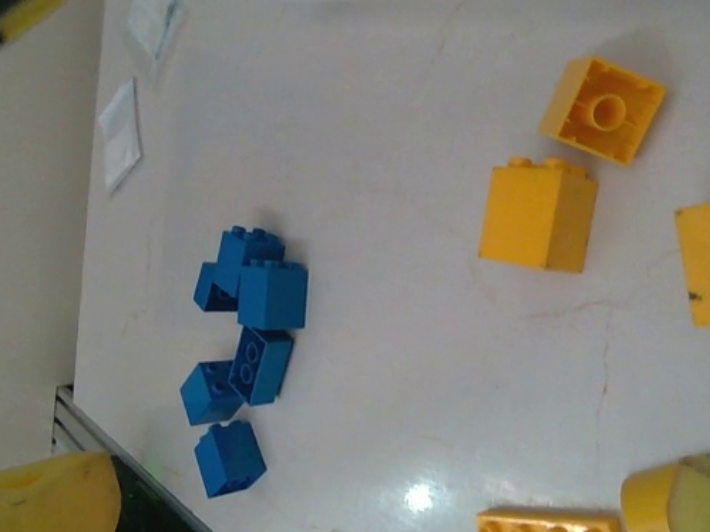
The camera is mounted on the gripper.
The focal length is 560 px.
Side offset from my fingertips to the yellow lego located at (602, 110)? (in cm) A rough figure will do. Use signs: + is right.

+8

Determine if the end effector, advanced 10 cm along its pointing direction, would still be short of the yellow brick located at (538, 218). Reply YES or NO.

YES

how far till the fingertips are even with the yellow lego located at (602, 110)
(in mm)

151

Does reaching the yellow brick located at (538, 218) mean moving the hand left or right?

right

